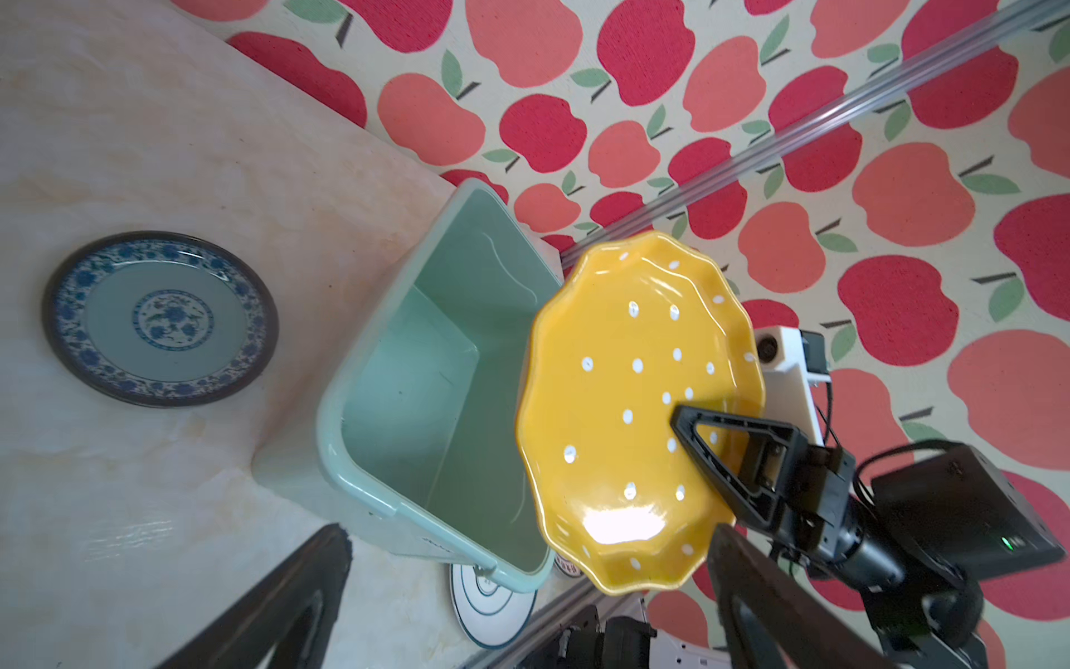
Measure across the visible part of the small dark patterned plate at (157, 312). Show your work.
Actual size: about 14.8 cm
Opposite edges: (160, 232), (160, 406)
Size in pixels = 406 - 232 = 174 px
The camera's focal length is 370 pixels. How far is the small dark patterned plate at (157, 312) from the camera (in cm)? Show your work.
Distance = focal length * actual size / size in pixels = 370 * 14.8 / 174 = 31.5 cm
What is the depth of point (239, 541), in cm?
32.7
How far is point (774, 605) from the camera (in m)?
0.07
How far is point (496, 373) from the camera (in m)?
0.57
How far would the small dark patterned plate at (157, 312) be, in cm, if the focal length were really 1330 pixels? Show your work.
Distance = focal length * actual size / size in pixels = 1330 * 14.8 / 174 = 113.1 cm
